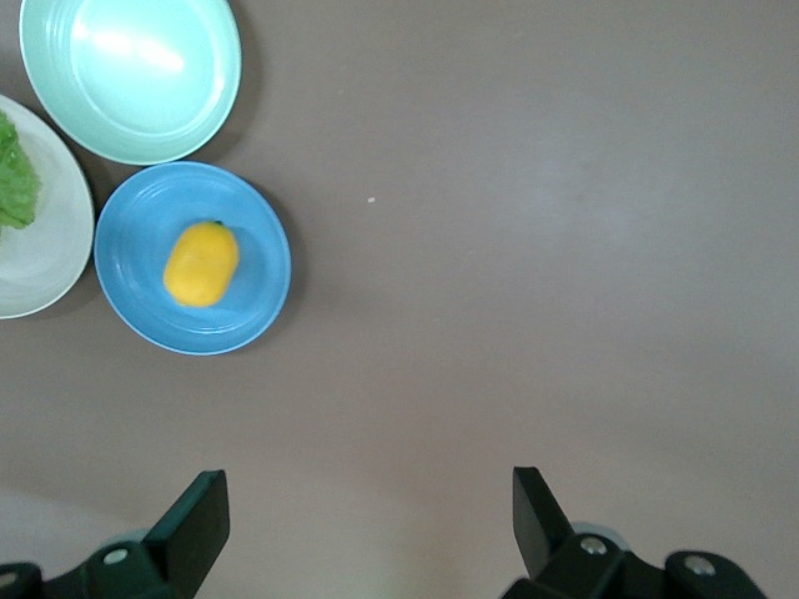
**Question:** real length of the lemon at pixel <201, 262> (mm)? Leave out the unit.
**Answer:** 85

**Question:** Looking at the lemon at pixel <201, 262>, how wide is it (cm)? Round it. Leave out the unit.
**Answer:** 6

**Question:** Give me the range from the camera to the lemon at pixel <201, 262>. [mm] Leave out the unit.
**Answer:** 447

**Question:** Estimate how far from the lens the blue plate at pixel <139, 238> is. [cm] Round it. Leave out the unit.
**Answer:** 49

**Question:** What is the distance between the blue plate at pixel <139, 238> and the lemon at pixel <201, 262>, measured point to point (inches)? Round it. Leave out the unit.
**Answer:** 4

